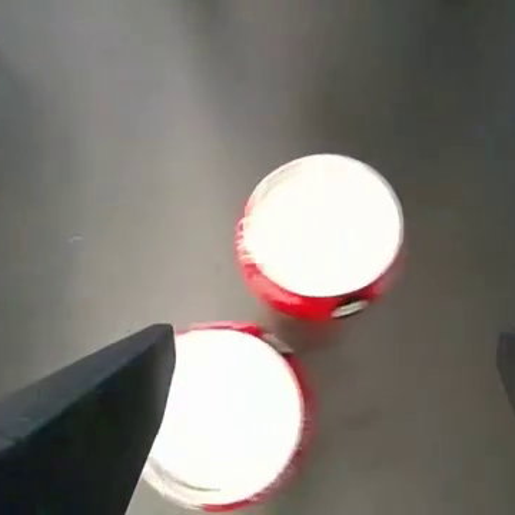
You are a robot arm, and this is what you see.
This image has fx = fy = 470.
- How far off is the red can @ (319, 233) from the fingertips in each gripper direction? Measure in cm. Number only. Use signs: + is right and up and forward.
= [-0.5, +0.8, +6.5]
